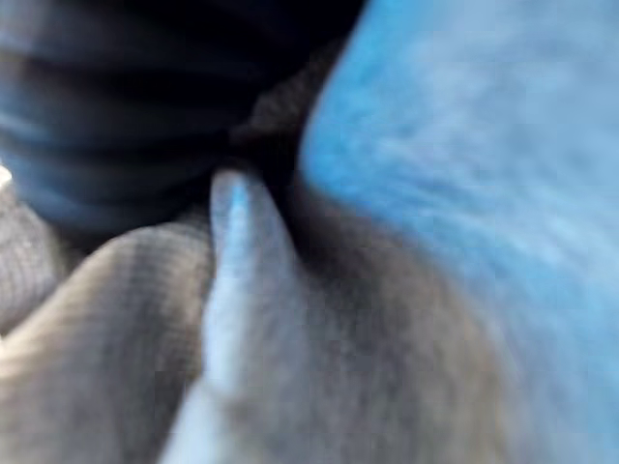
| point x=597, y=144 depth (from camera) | 2.2 in |
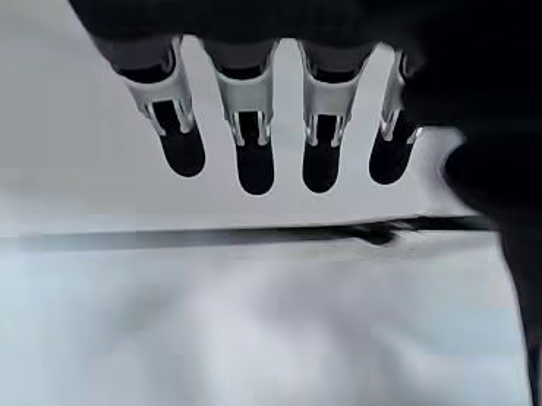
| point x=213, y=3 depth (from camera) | 3.1 in |
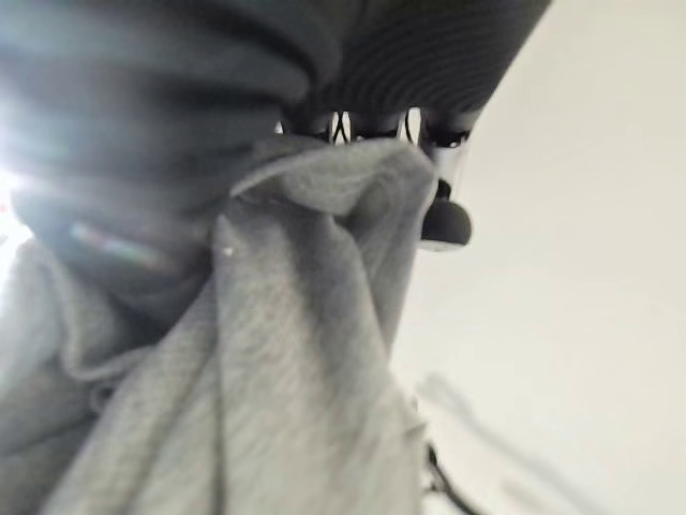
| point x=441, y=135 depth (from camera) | 3.9 in |
